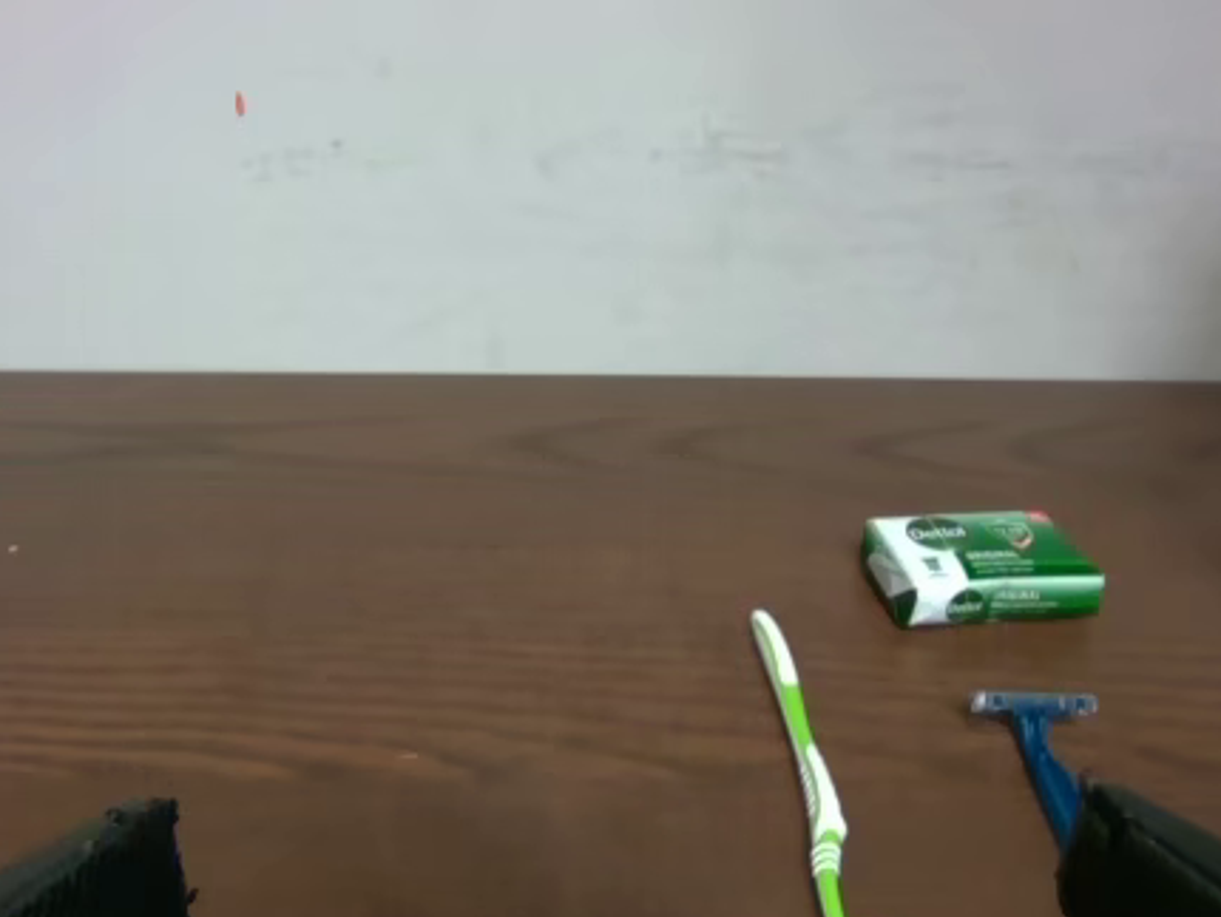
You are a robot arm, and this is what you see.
the green-and-white Dettol soap packet measured length (inches): 3.7
lens-to-green-and-white Dettol soap packet distance (inches): 15.1
the blue razor depth (inches): 13.3
